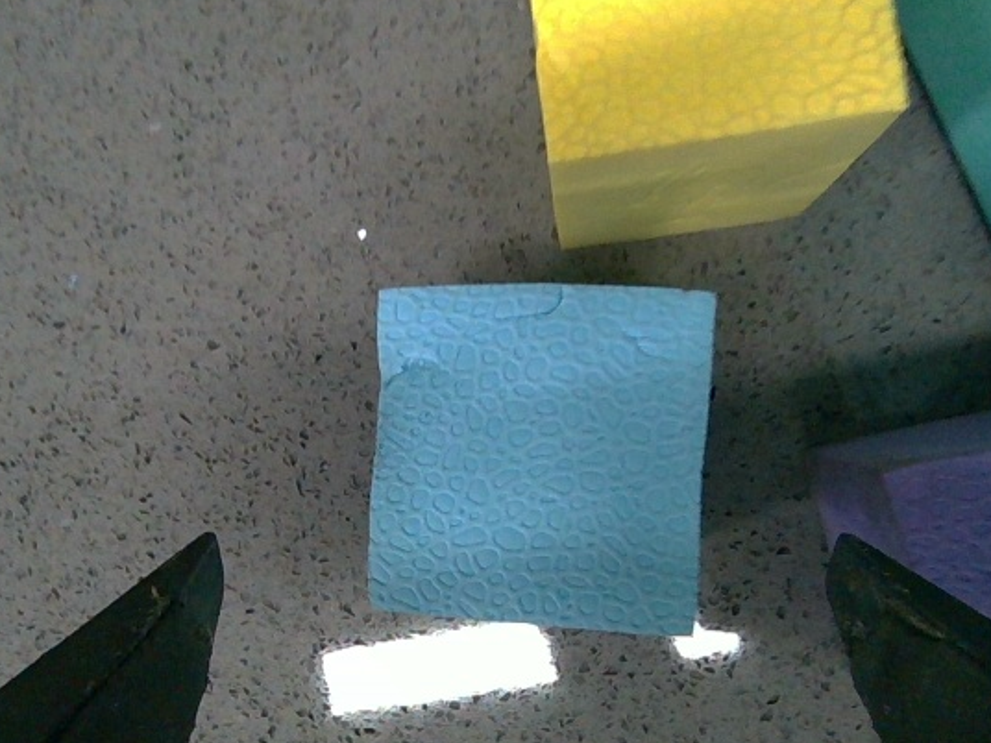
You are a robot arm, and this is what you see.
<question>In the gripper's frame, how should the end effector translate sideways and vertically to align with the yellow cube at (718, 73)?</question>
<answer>right: 3.4 cm, up: 5.5 cm</answer>
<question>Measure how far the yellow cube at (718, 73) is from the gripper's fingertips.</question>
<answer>8.1 cm</answer>
